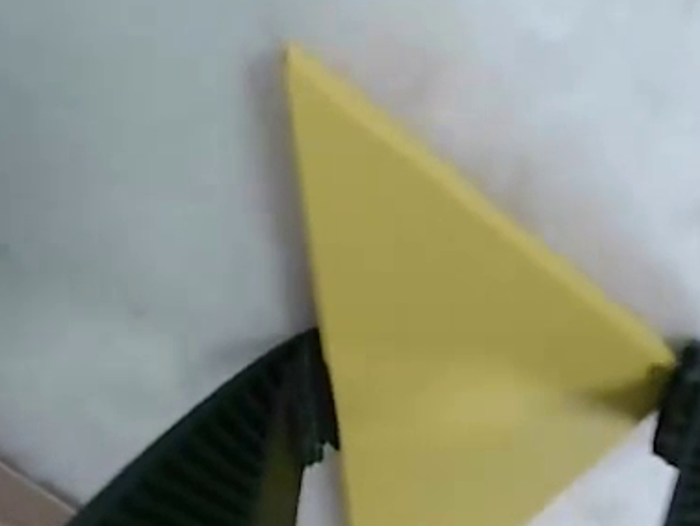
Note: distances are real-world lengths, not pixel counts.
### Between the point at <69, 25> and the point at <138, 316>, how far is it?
1.7 in

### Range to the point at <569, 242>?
4.4 in

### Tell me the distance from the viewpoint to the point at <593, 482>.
5.1 in

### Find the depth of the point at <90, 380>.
5.2 in

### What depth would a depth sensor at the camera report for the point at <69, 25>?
4.2 in

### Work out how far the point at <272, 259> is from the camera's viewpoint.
4.7 in

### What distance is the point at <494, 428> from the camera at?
4.7 in

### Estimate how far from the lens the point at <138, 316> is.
5.0 in

